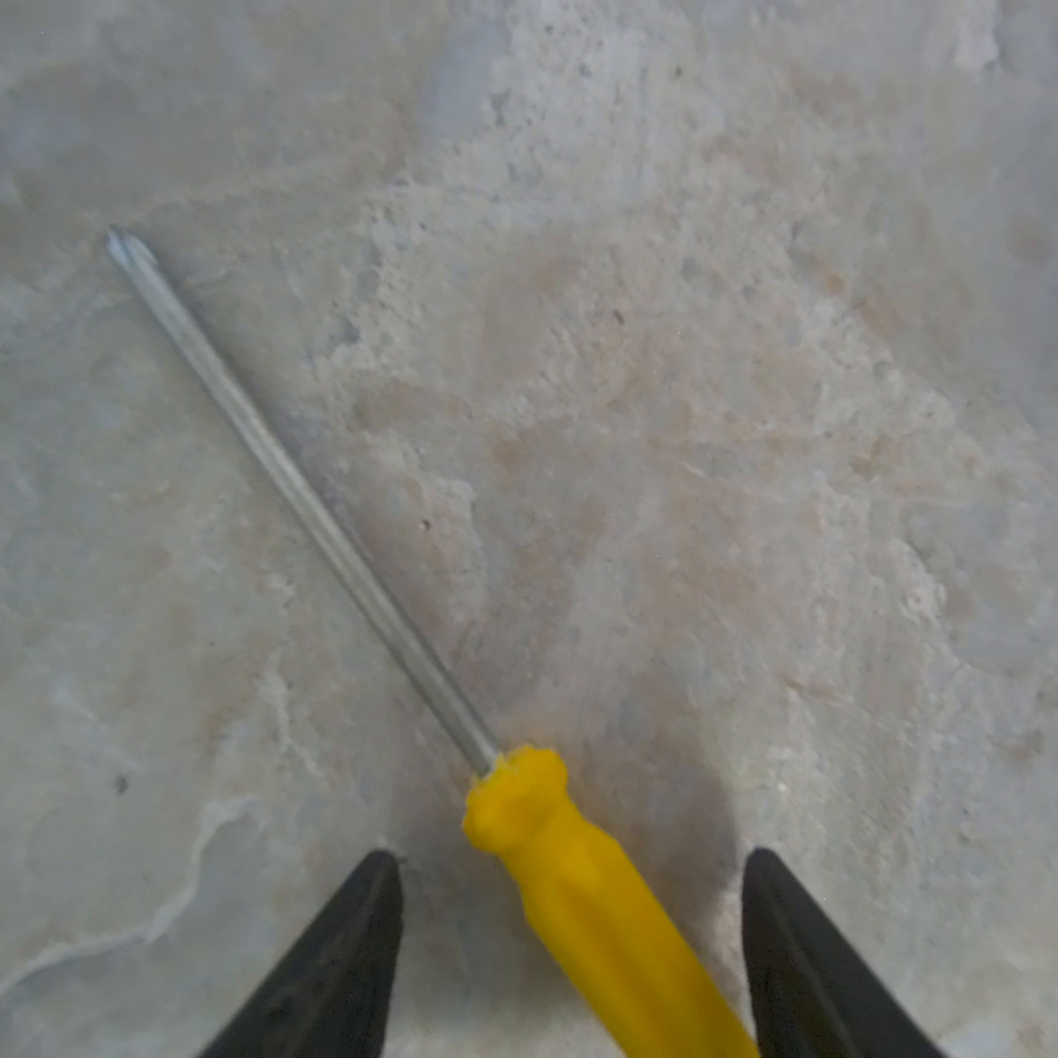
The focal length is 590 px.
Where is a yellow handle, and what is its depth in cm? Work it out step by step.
Position in the image: (607, 931)
Opposite edges: (554, 957), (651, 891)
Size in pixels = √((651 − 554)² + (957 − 891)²) = 117 px
Actual size ≈ 1.7 cm
Depth = focal length × actual size / size in pixels = 590 × 1.7 / 117 = 8.6 cm
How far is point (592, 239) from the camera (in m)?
0.099
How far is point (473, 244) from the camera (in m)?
0.098
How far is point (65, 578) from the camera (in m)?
0.094
